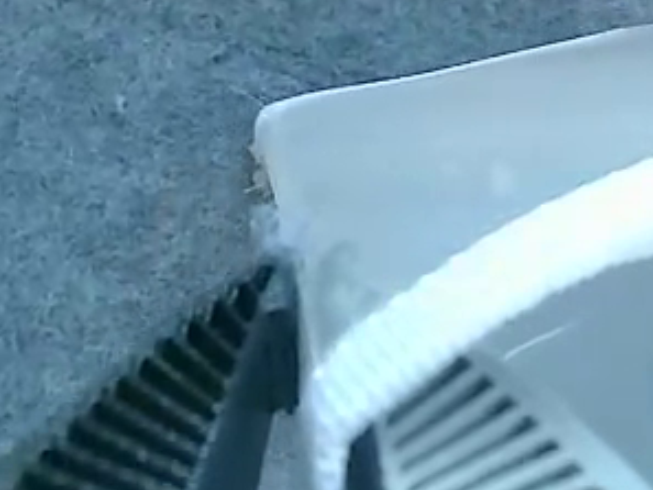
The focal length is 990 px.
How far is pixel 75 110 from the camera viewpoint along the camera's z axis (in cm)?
31.7

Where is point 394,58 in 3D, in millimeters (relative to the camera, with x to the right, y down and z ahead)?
(21, -59, 307)

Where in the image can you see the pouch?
(616,176)

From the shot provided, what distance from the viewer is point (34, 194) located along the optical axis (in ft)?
1.025

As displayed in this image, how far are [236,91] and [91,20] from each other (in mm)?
57

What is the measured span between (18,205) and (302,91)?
0.096 m

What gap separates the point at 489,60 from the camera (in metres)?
0.303

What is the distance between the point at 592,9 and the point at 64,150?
0.171 meters

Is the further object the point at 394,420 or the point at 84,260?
the point at 84,260

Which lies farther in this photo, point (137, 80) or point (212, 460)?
point (137, 80)

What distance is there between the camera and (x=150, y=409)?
0.105 metres

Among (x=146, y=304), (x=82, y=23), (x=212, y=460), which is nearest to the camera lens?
(x=212, y=460)

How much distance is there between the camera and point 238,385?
0.371 feet

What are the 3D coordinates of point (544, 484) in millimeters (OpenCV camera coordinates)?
(20, 22, 94)

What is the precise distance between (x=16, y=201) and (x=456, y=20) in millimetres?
149

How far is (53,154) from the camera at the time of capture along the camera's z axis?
314 mm

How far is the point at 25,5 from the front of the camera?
0.328 m

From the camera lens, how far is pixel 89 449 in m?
0.098
